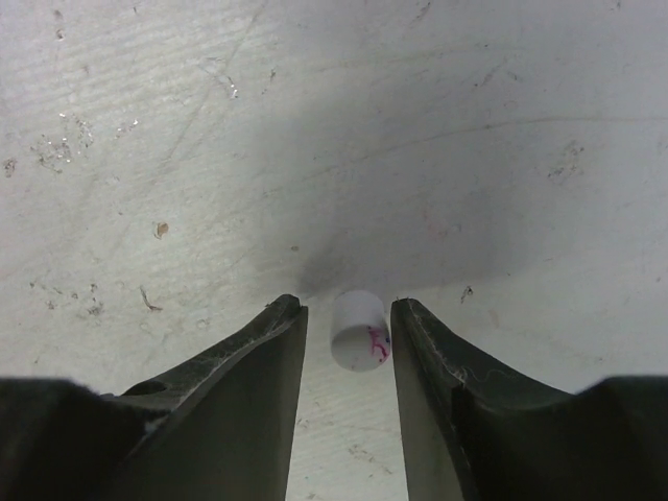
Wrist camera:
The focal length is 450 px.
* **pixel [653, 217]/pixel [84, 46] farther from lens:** pixel [653, 217]
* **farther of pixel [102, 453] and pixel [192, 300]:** pixel [192, 300]
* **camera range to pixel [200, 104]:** 5.2 in
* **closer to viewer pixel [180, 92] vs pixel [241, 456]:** pixel [241, 456]
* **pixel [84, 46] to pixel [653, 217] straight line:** 7.4 in
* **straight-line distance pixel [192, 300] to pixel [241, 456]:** 3.9 in
